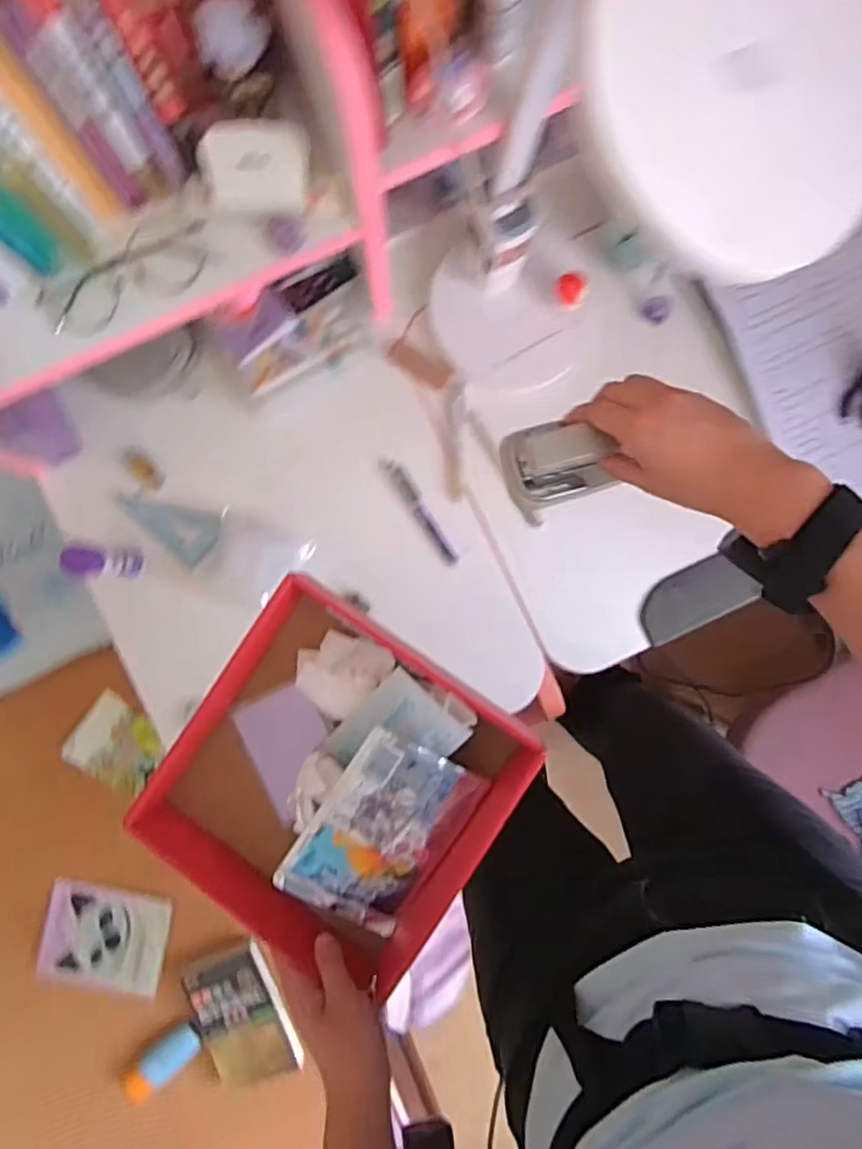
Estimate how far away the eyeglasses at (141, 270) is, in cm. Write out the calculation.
Edge pixels: (41, 301), (205, 222)
Physical size ≈ 14.3 cm
Apparent size = √((205 - 41)² + (301 - 222)²) = 182 px
Focal length ≈ 670 px
Distance = focal length · physical size / apparent size = 670 · 14.3 / 182 = 52.6 cm
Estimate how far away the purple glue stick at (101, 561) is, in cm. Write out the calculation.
Edge pixels: (59, 559), (143, 567)
Physical size ≈ 8.3 cm
Apparent size = √((143 - 59)² + (567 - 559)²) = 84 px
Distance = focal length · physical size / apparent size = 670 · 8.3 / 84 = 66.2 cm
